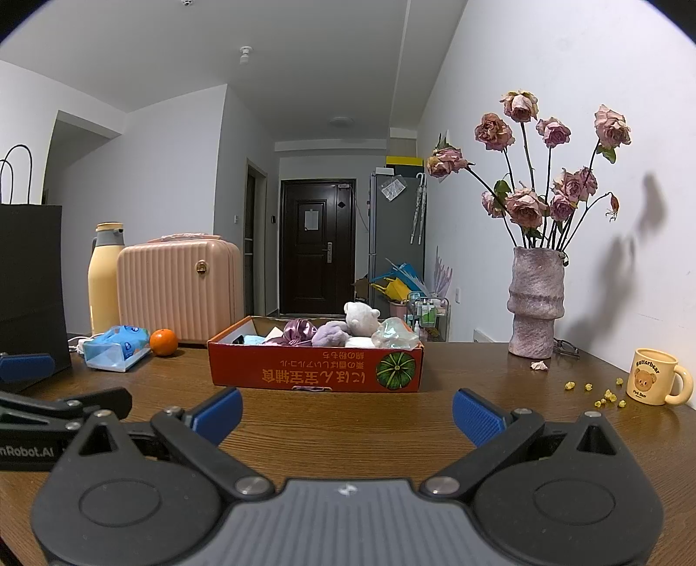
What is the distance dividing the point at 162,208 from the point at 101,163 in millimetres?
1228

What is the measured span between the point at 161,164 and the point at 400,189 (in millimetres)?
2461

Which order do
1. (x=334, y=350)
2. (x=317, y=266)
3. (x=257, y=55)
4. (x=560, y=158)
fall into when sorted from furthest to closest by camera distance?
1. (x=317, y=266)
2. (x=257, y=55)
3. (x=560, y=158)
4. (x=334, y=350)

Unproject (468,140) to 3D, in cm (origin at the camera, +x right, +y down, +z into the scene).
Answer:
(70.6, -102.4, 162.6)

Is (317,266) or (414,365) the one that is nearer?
(414,365)

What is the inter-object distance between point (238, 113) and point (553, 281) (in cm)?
353.4

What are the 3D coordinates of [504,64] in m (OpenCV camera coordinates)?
(0.674, -1.082, 0.965)

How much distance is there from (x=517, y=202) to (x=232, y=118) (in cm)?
331.4

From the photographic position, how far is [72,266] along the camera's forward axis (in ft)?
9.222

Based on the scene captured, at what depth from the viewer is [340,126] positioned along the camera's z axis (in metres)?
3.884

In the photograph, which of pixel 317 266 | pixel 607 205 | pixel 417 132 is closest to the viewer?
pixel 607 205

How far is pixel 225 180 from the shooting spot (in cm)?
288.1

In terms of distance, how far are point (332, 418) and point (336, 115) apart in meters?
4.030

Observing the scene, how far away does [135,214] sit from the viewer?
2705mm

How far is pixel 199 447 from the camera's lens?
0.067 meters

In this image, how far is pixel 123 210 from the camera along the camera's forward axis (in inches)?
106.23

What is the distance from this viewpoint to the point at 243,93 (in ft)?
8.973

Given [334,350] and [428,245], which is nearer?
[334,350]

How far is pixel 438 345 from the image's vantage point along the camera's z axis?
2.418ft

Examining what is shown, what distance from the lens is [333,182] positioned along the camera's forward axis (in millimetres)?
4784

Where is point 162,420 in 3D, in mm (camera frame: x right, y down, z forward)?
(-52, 30, 77)

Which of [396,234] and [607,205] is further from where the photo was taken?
[396,234]

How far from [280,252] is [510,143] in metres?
4.745
